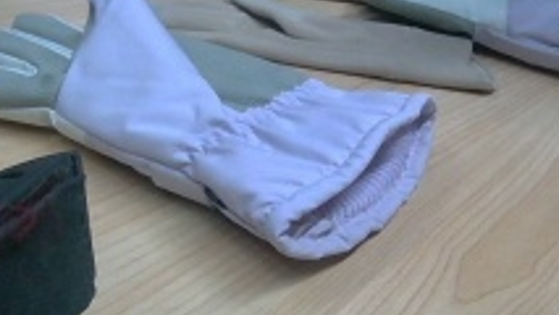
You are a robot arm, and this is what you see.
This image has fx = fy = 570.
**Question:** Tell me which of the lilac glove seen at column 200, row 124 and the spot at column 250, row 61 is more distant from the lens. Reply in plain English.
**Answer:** Of the lilac glove seen at column 200, row 124 and the spot at column 250, row 61, the one sitting further away is the spot at column 250, row 61.

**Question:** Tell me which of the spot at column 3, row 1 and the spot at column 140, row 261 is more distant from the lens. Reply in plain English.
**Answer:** Of the spot at column 3, row 1 and the spot at column 140, row 261, the one sitting further away is the spot at column 3, row 1.

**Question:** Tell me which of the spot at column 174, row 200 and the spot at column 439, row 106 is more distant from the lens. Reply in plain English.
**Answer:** Of the spot at column 174, row 200 and the spot at column 439, row 106, the one sitting further away is the spot at column 439, row 106.

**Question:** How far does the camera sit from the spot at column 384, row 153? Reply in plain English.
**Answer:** The range from the camera to the spot at column 384, row 153 is 21.3 cm.

